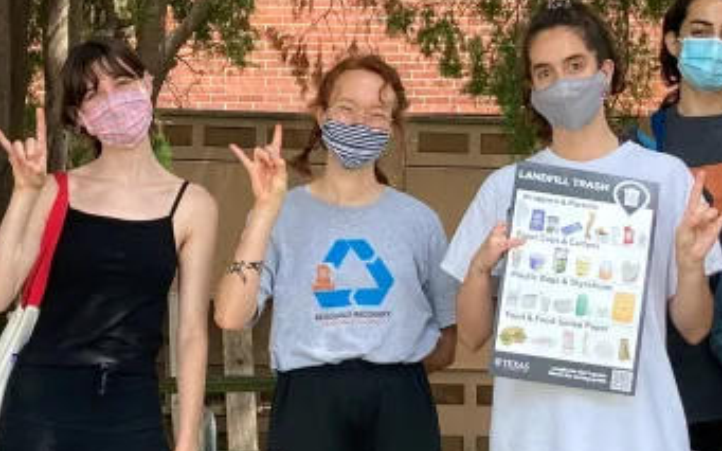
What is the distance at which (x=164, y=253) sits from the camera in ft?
15.2

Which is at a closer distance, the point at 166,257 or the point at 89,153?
the point at 166,257

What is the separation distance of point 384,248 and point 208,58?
4534 mm

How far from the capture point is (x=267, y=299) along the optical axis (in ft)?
15.8

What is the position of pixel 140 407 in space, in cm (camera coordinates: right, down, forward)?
(-57, 47, 459)

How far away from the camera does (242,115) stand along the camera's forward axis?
13.8 meters

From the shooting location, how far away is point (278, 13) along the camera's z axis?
32.3 feet

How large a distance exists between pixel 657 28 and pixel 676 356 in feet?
14.1

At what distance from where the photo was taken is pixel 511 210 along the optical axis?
4.59m

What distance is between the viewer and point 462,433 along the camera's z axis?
46.8 feet

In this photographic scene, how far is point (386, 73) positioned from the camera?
15.9ft

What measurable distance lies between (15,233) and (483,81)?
4.50m

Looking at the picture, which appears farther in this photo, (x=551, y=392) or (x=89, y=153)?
(x=89, y=153)

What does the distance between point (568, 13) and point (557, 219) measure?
589 mm

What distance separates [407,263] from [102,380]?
2.84 ft

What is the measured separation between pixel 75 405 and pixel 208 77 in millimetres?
8772

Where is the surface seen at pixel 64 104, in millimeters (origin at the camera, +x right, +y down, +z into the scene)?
(-804, -329, 4806)

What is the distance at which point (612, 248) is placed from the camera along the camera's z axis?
14.9ft

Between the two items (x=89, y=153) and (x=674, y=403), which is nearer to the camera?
(x=674, y=403)

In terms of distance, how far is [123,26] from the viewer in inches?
282

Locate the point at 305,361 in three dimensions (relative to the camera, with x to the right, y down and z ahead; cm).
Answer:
(-14, 36, 468)
